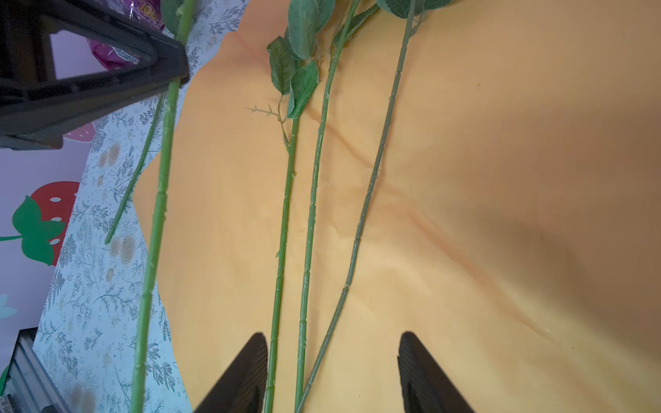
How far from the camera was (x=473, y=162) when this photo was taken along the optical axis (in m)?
0.177

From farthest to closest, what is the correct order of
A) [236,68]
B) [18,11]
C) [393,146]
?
[236,68] → [393,146] → [18,11]

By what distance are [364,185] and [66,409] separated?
0.546 m

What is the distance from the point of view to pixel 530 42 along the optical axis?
170 millimetres

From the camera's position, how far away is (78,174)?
0.564 meters

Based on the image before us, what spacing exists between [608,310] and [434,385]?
0.135 m

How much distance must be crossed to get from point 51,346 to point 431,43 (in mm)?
704

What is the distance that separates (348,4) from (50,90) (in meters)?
0.242

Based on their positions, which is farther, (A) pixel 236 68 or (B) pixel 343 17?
(A) pixel 236 68

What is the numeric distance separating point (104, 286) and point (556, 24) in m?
0.586

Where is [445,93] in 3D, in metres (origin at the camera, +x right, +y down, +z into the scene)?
(0.085, -0.078, 0.192)

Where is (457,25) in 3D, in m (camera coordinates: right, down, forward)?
(0.096, -0.128, 0.195)

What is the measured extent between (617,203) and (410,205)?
10.9cm

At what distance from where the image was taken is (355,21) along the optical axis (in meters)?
0.238

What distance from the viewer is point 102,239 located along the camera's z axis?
0.436m

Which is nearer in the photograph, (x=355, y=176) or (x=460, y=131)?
(x=460, y=131)

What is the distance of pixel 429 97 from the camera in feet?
0.649

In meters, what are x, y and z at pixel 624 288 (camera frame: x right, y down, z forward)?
(0.150, 0.039, 0.135)

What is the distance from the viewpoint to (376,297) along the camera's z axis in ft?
0.647

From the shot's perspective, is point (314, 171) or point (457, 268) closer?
point (457, 268)

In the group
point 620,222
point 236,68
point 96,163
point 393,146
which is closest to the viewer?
point 620,222

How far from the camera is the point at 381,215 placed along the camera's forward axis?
8.03 inches

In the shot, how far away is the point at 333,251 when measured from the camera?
0.220 m
